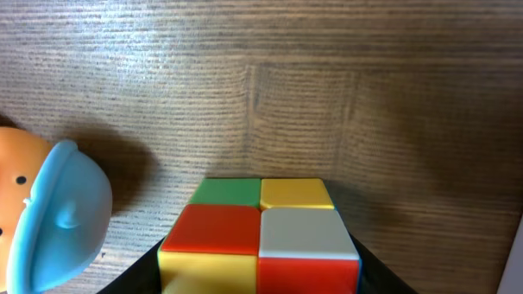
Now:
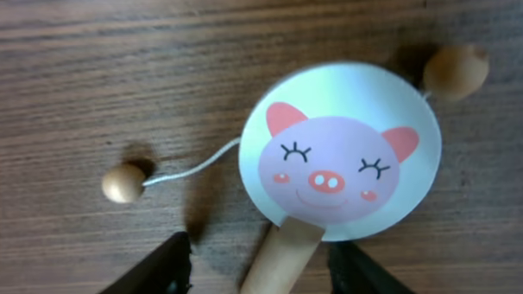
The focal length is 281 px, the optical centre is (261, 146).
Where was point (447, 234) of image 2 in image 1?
out of view
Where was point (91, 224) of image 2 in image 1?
out of view
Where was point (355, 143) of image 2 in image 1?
out of view
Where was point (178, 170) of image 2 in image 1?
out of view
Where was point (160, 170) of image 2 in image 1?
out of view
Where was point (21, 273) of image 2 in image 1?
out of view
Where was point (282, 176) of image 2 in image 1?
out of view
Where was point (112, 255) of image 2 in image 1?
out of view
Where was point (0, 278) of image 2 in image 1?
out of view
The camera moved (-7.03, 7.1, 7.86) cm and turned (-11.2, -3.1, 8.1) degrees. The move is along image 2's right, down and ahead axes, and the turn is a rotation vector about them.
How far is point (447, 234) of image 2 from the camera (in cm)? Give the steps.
Match in image 1: out of view, so can't triangulate
Depth ≈ 9.7 cm
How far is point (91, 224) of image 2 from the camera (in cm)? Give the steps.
Match in image 1: out of view, so can't triangulate
Depth ≈ 10.6 cm
